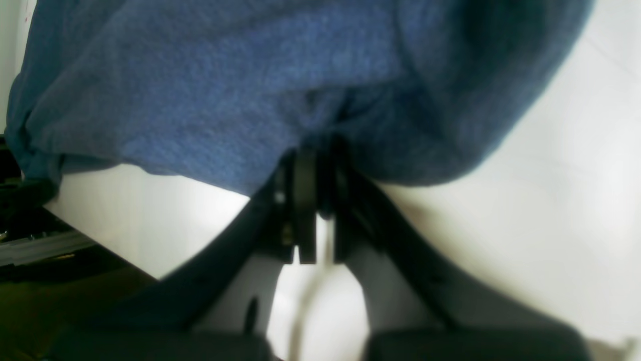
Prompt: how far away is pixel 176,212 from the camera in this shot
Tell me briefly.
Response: Pixel 176,212 appears at a camera distance of 21.9 centimetres.

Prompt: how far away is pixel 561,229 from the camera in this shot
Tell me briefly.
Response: Pixel 561,229 appears at a camera distance of 9.4 centimetres.

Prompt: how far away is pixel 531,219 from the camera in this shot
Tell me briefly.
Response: Pixel 531,219 appears at a camera distance of 9.8 centimetres.

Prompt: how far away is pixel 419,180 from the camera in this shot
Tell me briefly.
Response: Pixel 419,180 appears at a camera distance of 10.9 centimetres.

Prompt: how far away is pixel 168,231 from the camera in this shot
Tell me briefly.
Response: Pixel 168,231 appears at a camera distance of 22.9 centimetres.

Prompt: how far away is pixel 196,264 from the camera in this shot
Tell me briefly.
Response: Pixel 196,264 appears at a camera distance of 6.2 centimetres.

